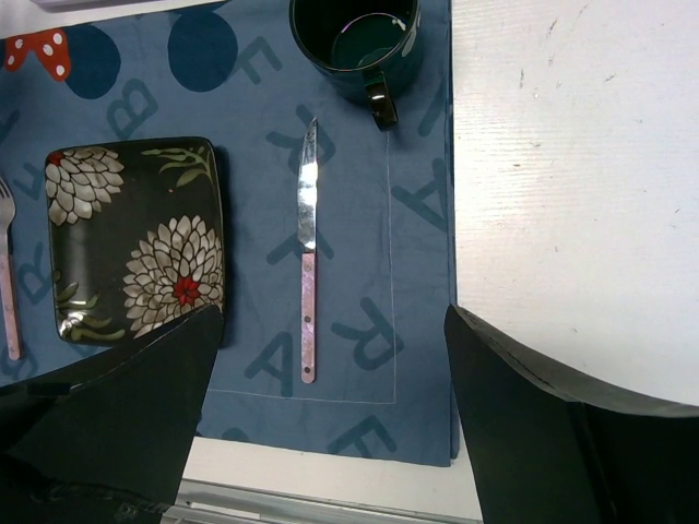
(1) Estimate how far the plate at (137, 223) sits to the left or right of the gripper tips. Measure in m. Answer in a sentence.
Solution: Centering the tool tip on the plate at (137, 223) calls for a sideways translation of 0.203 m to the left.
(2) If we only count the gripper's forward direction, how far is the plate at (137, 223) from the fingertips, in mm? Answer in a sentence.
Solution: In the gripper's forward direction, the gap from the tips to the plate at (137, 223) measures 214 mm.
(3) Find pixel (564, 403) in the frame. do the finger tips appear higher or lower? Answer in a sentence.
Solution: The finger tips are higher in the frame.
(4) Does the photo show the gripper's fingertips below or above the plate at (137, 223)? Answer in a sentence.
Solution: In the photo, the gripper's fingertips are below the plate at (137, 223).
